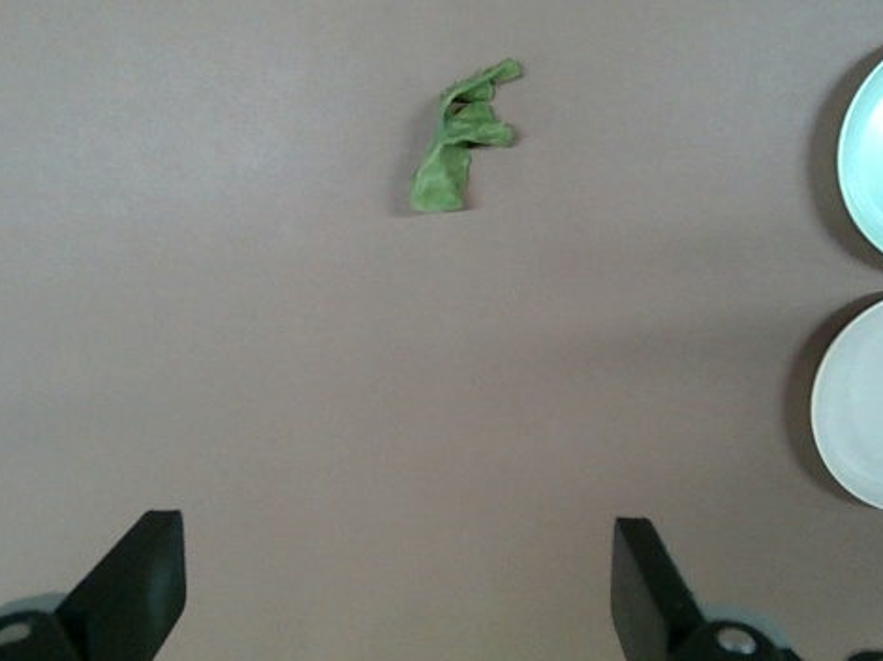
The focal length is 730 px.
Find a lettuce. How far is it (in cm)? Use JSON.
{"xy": [463, 136], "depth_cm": 57.2}
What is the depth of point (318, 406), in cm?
63.8
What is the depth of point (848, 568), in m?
0.655
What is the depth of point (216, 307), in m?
0.626
